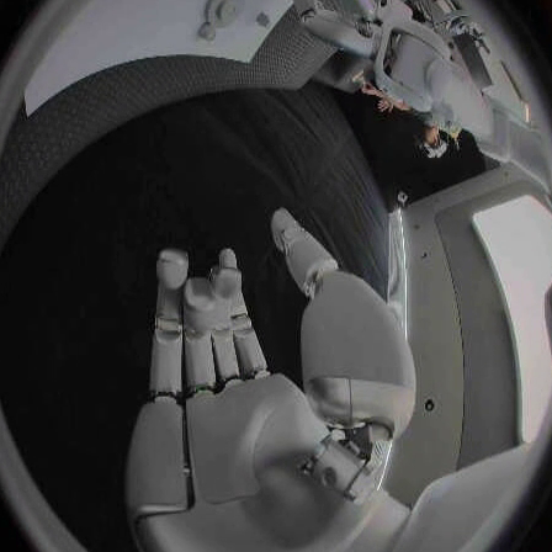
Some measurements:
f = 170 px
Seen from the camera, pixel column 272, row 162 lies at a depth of 74.3 cm.
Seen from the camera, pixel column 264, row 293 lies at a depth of 56.9 cm.
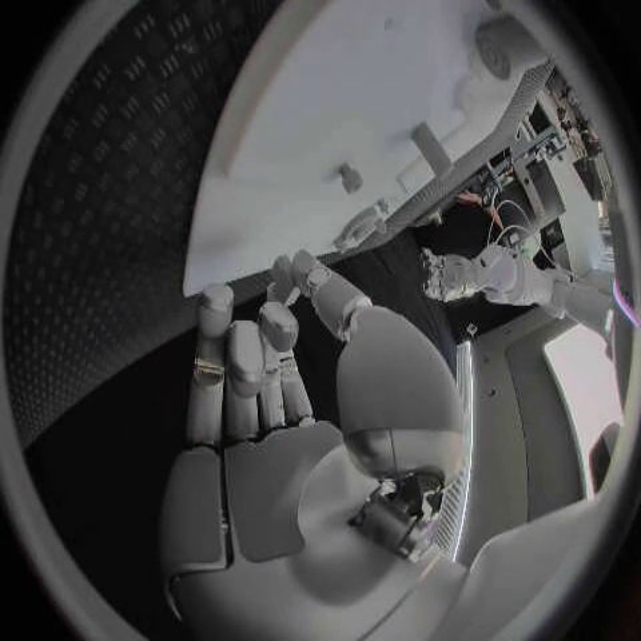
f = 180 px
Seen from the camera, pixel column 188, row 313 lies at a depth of 18.1 cm.
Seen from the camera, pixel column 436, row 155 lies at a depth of 9.2 cm.
